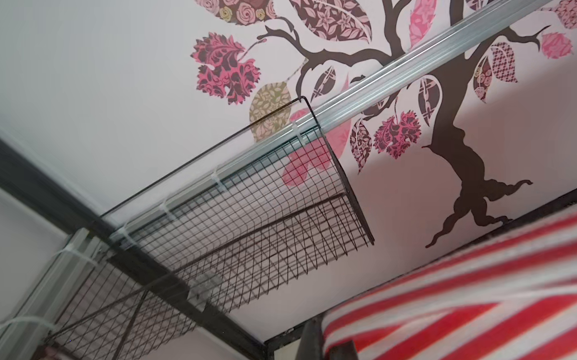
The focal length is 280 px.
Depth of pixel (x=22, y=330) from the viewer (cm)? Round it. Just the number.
32

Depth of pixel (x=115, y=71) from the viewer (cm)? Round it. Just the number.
38

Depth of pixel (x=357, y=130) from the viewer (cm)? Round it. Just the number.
46

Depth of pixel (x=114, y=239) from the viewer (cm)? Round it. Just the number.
45

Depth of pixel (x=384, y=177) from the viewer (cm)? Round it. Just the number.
51

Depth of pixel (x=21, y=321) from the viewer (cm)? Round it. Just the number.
33

